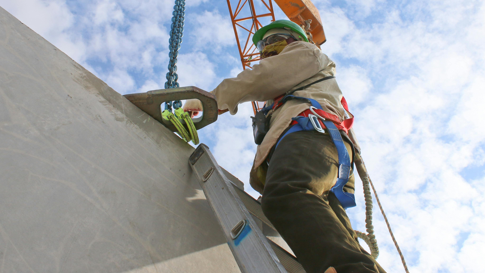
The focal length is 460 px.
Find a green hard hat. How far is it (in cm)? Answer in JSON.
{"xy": [280, 25], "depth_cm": 289.1}
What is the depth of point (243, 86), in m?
2.204
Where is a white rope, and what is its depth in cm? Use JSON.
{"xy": [368, 220], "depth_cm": 214.2}
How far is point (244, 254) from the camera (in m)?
1.607
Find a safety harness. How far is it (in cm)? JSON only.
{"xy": [318, 125], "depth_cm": 192.7}
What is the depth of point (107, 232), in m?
1.647
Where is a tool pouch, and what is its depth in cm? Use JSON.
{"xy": [260, 126], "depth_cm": 222.3}
